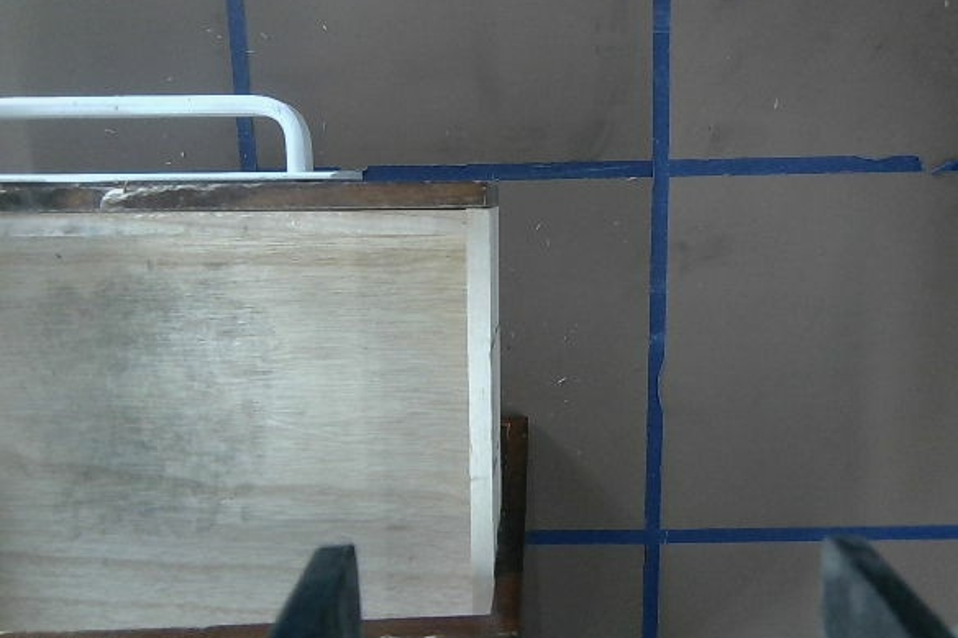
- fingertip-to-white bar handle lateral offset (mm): 198 left
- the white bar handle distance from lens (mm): 438
